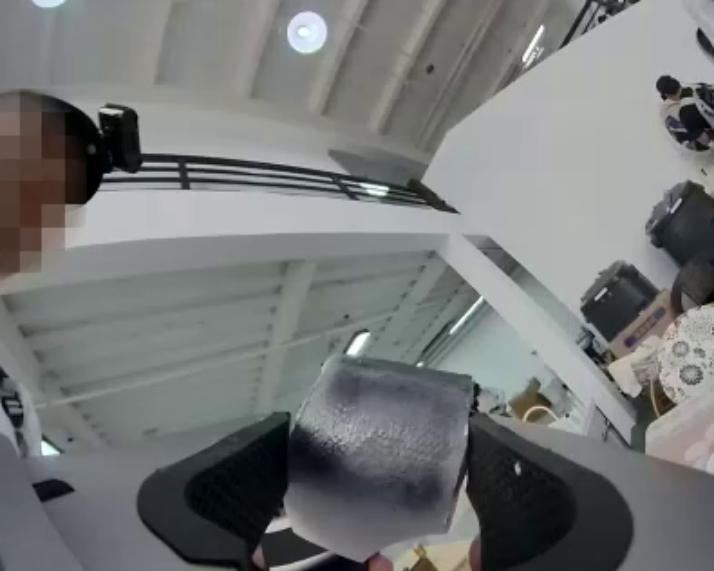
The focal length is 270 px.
<question>Need depth of the spot at pixel [335, 129] from the camera.
A. 6.6 ft
B. 14.0 ft</question>
<answer>B</answer>
<question>I need the depth offset of the spot at pixel [161, 138] relative to the spot at pixel [555, 369], please.
A. 0.6 ft
B. 1.1 ft
C. 2.1 ft
D. 3.8 ft</question>
<answer>C</answer>
<question>Based on this photo, what's the distance between the spot at pixel [555, 369] and the spot at pixel [335, 129]?
A. 27.7 ft
B. 8.2 ft
C. 15.1 ft</question>
<answer>C</answer>
<question>Camera-to-spot at pixel [255, 102] range?
A. 6.9 ft
B. 3.7 ft
C. 12.7 ft
D. 23.7 ft</question>
<answer>C</answer>
